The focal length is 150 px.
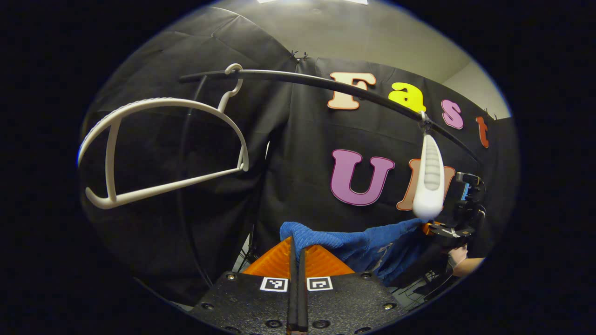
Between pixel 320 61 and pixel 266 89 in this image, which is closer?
pixel 266 89

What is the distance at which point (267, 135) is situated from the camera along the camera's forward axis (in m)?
0.70

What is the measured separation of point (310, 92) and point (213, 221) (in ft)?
2.97

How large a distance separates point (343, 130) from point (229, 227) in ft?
2.58

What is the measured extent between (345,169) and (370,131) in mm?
254

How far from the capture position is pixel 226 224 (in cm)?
59.9

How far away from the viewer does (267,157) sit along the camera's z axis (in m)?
0.79

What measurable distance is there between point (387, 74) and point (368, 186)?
772 millimetres

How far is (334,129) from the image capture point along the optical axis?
730 mm

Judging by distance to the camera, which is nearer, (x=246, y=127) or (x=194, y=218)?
(x=194, y=218)

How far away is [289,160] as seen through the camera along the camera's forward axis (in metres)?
0.80

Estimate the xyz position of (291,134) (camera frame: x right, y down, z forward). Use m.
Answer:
(-0.038, -0.225, 0.789)

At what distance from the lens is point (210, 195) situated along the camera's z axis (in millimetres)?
511

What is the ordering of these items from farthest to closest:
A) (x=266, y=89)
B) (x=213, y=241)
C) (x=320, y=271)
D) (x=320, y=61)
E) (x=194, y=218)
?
(x=320, y=61) > (x=266, y=89) > (x=213, y=241) > (x=194, y=218) > (x=320, y=271)

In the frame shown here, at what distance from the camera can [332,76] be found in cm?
70.8

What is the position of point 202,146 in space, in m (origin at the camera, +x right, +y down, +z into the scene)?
(-0.335, -0.096, 0.434)

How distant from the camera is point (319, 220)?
2.489 feet

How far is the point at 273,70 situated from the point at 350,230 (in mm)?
1055

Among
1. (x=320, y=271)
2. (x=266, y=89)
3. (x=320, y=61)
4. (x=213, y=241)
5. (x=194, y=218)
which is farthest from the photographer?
(x=320, y=61)

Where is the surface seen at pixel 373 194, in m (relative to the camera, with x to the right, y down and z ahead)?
(0.372, 0.135, 0.668)

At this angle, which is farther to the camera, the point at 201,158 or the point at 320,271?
the point at 201,158

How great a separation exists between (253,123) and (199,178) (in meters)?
0.55

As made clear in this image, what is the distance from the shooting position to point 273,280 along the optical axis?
0.199 ft
